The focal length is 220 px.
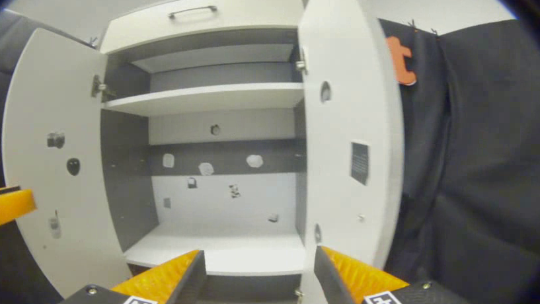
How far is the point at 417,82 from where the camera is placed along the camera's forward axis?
0.668 metres

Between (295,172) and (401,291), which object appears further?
(295,172)

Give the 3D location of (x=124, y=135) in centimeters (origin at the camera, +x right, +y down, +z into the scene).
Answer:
(-34.9, -5.1, 42.3)

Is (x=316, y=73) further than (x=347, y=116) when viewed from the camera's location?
Yes

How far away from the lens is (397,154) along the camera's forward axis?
0.136 metres

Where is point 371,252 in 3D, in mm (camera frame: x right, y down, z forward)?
(88, 95, 146)

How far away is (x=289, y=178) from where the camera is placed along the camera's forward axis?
0.589 metres

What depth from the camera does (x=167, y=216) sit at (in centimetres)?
57.5

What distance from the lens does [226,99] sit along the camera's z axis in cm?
41.2

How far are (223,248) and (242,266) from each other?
0.093 meters

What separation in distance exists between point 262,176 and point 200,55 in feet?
1.312

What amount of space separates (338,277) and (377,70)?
163 millimetres

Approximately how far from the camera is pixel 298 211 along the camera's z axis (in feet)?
1.832

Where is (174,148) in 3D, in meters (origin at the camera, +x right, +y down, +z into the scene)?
(-0.269, -0.015, 0.557)

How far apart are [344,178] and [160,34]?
0.438 metres

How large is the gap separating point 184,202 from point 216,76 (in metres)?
0.422

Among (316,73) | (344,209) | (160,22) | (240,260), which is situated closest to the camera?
(344,209)

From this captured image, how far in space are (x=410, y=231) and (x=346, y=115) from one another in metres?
0.864

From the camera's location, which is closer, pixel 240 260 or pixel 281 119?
pixel 240 260

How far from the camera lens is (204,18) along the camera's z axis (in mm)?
327

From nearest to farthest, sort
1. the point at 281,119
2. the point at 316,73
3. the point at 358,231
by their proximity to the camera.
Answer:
the point at 358,231 → the point at 316,73 → the point at 281,119

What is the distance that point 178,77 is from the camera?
20.83 inches

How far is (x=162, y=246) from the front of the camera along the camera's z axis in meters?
0.457
